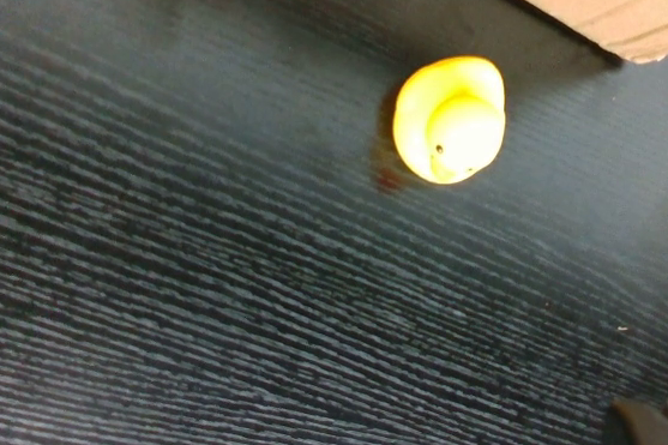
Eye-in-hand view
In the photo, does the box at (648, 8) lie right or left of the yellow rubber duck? Right.
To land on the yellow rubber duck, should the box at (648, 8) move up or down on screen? Down.
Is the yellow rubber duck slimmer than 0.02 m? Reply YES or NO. NO.
